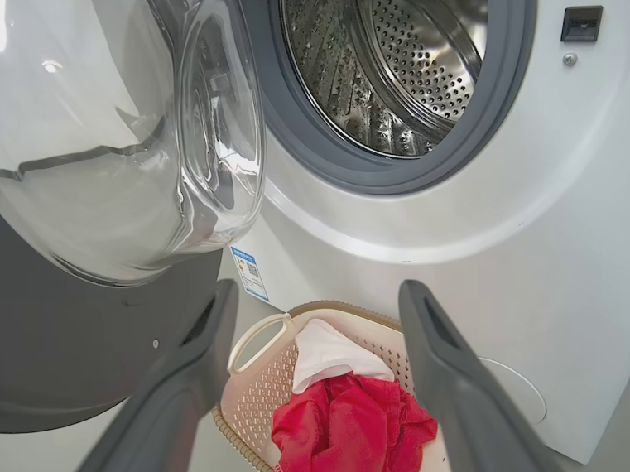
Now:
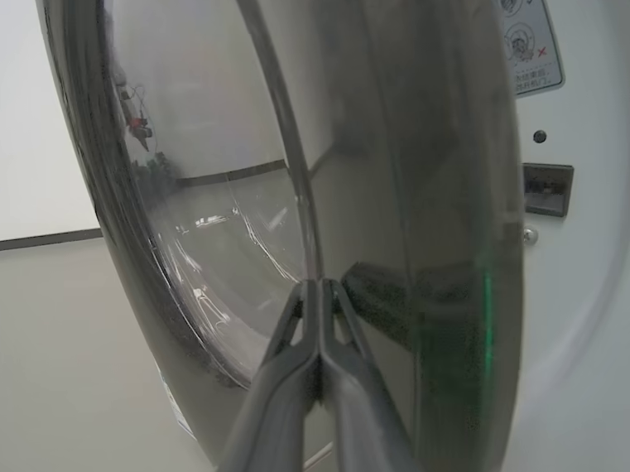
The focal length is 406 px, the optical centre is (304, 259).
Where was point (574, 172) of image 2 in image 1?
[602, 10]
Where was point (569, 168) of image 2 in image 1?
[599, 7]
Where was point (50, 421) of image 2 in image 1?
hidden
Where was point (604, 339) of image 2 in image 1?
[613, 123]
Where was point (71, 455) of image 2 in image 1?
hidden
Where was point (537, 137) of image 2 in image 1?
out of view
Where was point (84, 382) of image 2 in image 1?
hidden
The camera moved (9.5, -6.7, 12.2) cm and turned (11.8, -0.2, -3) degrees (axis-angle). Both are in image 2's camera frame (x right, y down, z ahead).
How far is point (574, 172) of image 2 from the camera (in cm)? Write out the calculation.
Match in image 1: (602, 10)
Lens distortion: too large to triangulate
Depth: about 19.1 cm
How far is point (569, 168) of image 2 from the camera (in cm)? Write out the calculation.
Match in image 1: (599, 7)
Lens distortion: too large to triangulate
Depth: about 19.2 cm
